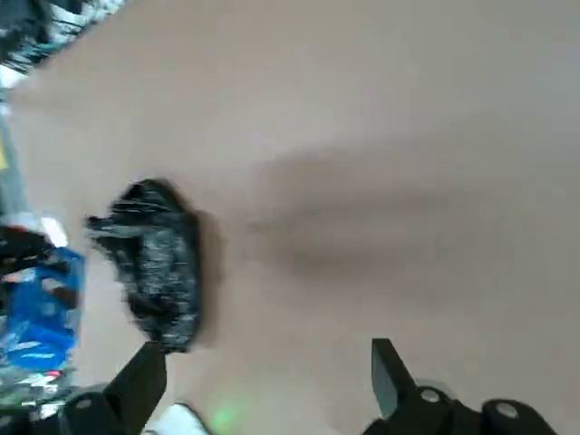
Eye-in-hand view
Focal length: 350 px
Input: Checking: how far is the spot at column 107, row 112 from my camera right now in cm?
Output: 82.9 cm
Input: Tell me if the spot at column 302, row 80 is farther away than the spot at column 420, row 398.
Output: Yes
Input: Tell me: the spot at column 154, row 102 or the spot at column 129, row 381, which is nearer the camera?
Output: The spot at column 129, row 381
